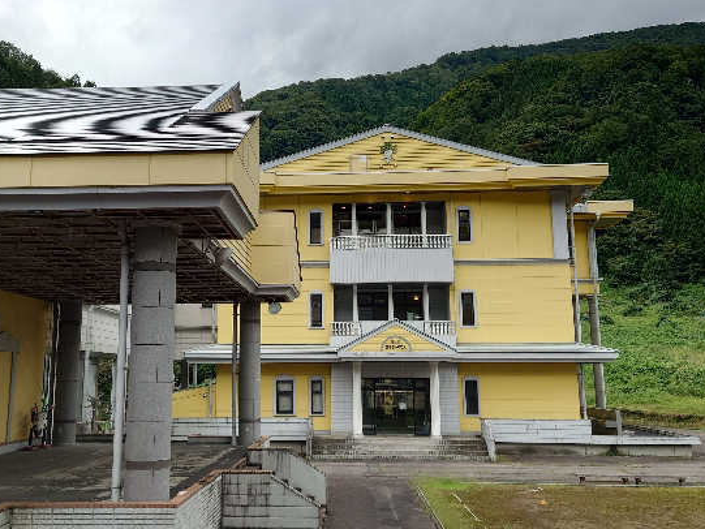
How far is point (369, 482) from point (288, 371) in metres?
10.0

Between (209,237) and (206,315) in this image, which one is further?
(206,315)

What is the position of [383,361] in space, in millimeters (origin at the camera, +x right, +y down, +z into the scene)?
(1266, 4032, 28597)

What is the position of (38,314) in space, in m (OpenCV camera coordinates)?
(-9.23, 1.48, 19.39)

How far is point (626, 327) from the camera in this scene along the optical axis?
205ft

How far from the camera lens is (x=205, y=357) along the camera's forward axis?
28.4 meters

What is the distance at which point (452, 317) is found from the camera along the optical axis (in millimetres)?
30223

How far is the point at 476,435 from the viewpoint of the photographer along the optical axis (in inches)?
1107

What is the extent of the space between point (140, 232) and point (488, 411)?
22.7 metres

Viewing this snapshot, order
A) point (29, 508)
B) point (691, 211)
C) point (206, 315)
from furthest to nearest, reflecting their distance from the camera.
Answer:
1. point (691, 211)
2. point (206, 315)
3. point (29, 508)

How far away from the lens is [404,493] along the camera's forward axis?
60.9 ft

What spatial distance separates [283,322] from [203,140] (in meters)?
22.3

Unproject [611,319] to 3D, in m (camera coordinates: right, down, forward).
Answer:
(23.94, 5.09, 65.12)

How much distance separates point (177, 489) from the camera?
11.2 m

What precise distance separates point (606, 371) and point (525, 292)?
25.5 m

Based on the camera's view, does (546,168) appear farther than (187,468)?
Yes

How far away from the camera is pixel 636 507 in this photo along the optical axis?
16.8m

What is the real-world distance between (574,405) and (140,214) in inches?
959

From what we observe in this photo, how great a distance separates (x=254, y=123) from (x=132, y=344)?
393 cm

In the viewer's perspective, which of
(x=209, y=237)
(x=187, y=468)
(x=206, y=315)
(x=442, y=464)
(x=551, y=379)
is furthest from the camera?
(x=206, y=315)

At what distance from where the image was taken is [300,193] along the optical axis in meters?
30.8

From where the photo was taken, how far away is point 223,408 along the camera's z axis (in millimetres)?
29654

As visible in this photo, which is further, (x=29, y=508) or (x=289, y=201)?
(x=289, y=201)
